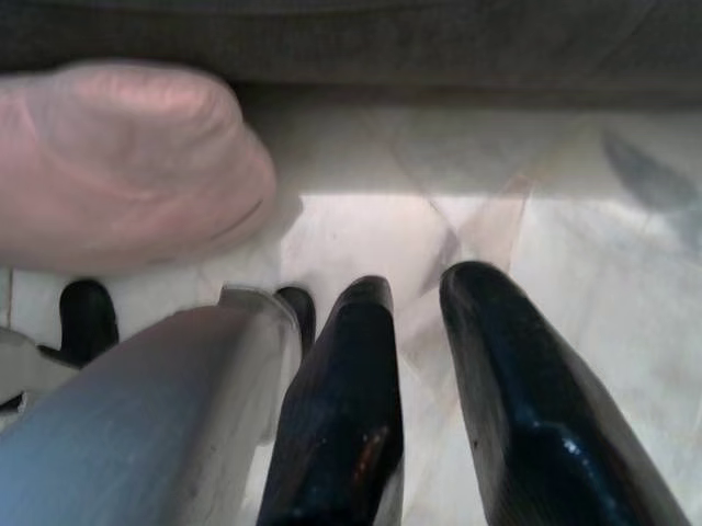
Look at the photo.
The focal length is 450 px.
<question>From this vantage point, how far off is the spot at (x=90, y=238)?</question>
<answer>~39.6 centimetres.</answer>
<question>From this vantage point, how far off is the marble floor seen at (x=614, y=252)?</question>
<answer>~64.5 centimetres.</answer>
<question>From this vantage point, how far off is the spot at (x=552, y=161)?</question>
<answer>~63.8 centimetres.</answer>
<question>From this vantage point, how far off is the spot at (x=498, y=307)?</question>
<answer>~7.3 centimetres.</answer>
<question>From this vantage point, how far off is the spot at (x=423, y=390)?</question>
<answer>~63.8 centimetres.</answer>
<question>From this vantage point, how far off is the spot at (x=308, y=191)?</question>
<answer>~62.4 centimetres.</answer>
